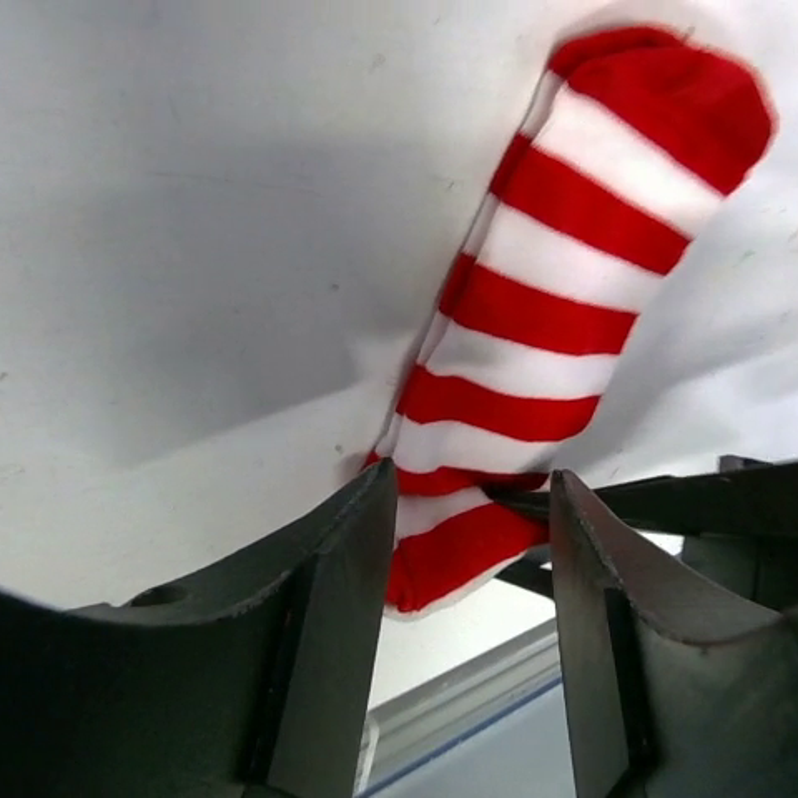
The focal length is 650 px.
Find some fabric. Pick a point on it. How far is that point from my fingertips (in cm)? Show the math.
Where the fingertips would meet: pixel (472, 480), depth ≈ 14.9 cm
Fabric: pixel (645, 125), depth ≈ 16.0 cm
Ahead = object depth − fingertip depth = 16.0 − 14.9 = 1.1 cm
Right of the fingertips ≈ 4.2 cm
Down from the fingertips ≈ -8.6 cm
Total distance = √(ahead² + right² + down²) = √(1.1² + 4.2² + (-8.6)²) = 9.6 cm
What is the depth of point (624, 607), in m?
0.07
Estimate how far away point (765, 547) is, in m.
0.18
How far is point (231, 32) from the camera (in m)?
0.11
